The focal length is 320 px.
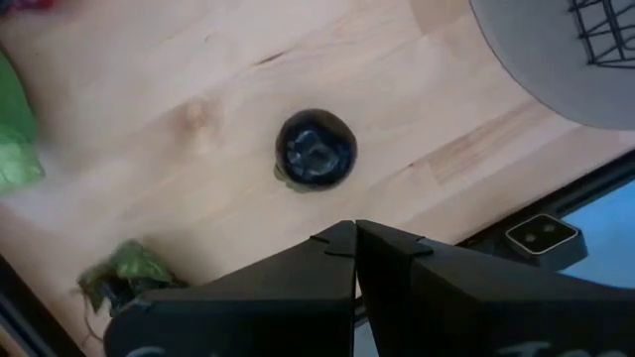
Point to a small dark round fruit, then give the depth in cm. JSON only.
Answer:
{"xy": [316, 149], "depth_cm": 22.5}

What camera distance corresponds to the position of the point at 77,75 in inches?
9.52

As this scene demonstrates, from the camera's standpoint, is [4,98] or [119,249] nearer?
[4,98]

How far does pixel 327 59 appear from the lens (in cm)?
26.4

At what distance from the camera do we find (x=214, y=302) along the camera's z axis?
0.038 metres

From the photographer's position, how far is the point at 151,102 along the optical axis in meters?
0.253

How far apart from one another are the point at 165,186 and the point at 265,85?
0.391 feet

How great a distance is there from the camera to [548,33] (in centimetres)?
28.3

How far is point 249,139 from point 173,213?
3.62 inches

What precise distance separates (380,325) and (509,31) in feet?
0.980

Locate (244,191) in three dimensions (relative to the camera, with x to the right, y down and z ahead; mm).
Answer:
(-66, 8, 279)

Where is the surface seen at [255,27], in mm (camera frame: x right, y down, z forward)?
(-51, -122, 251)

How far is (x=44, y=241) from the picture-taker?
0.265 meters

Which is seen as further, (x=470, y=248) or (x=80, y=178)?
(x=470, y=248)

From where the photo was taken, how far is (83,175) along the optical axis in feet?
0.846

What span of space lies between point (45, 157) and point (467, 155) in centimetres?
36.0

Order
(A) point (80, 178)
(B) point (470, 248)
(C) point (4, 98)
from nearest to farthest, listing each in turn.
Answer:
(C) point (4, 98) → (A) point (80, 178) → (B) point (470, 248)

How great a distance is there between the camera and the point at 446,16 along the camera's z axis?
0.270m
